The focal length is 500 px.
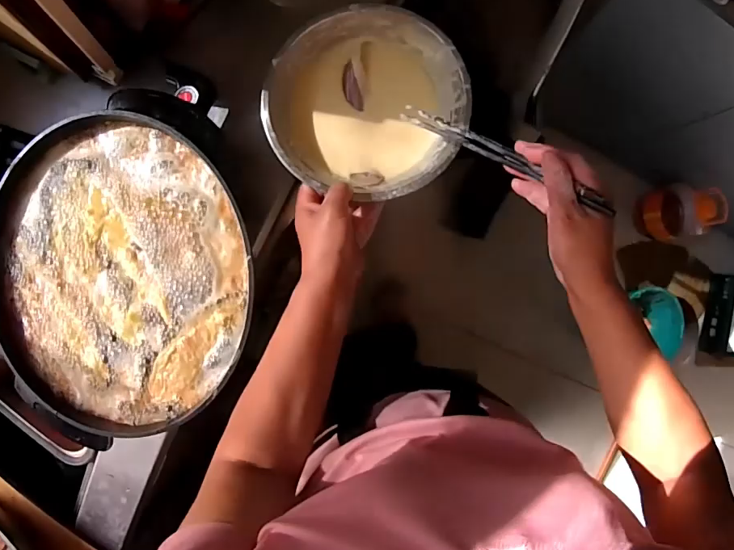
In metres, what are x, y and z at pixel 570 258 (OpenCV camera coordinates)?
(0.167, -0.010, 0.386)

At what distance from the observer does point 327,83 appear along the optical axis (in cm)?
56.1

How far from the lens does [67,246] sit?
541mm

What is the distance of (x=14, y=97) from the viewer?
61.3 centimetres

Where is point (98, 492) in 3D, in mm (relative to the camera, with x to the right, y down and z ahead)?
(-417, 358, 649)

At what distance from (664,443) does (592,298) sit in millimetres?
146

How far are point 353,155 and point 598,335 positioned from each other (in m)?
0.341

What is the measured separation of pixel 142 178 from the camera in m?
0.536

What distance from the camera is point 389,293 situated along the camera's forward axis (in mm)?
1513

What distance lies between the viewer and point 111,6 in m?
0.495

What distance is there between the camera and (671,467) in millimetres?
343

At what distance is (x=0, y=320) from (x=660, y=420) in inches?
29.63

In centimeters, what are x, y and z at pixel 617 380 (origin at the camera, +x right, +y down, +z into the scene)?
(21.4, 9.6, 38.4)

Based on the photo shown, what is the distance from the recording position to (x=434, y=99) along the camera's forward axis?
1.861 feet

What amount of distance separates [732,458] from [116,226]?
2.175m

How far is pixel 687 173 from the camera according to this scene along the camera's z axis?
4.204 ft
